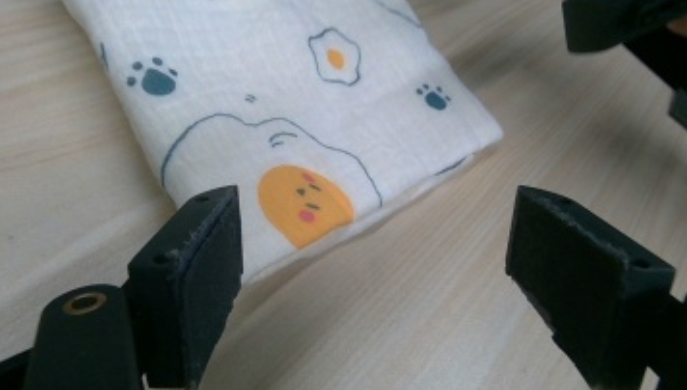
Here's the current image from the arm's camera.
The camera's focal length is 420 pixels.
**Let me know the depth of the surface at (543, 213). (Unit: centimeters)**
Looks like 8.7 cm.

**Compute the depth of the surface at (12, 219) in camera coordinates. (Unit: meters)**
Close to 0.123 m.

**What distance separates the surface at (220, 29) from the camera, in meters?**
Approximately 0.162 m.

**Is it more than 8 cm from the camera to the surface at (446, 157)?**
yes

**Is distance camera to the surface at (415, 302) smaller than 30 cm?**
yes

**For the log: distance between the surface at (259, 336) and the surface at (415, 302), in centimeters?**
That's roughly 6.0 cm.

